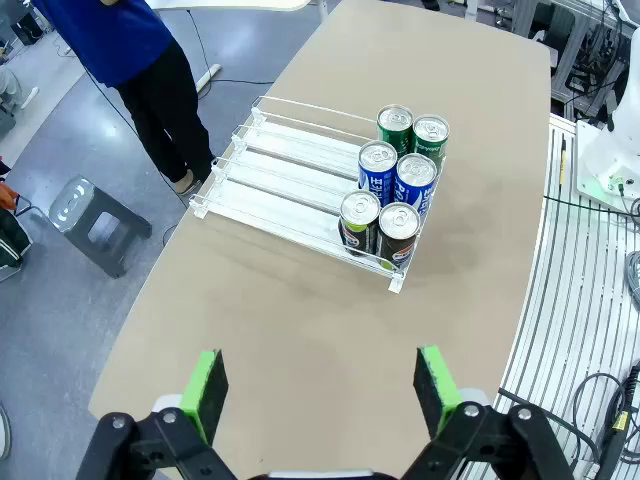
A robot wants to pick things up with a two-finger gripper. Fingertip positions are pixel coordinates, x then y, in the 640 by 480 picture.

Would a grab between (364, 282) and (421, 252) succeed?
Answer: No

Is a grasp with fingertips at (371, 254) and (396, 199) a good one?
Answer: Yes

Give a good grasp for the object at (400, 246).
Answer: [[328, 224], [382, 196]]

